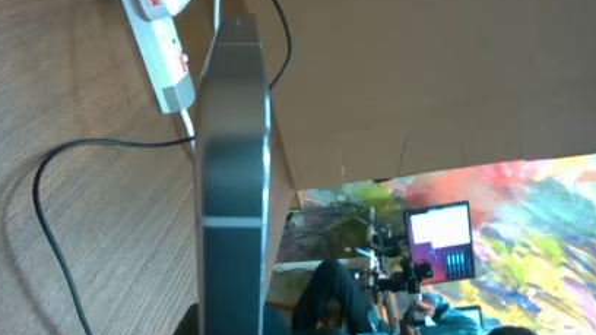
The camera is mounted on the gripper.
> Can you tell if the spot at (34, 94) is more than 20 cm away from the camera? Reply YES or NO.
YES
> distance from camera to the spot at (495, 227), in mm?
~2658 mm
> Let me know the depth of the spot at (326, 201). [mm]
~2563 mm
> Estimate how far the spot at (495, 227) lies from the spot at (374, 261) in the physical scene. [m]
~0.81 m
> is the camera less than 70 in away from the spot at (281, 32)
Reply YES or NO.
YES
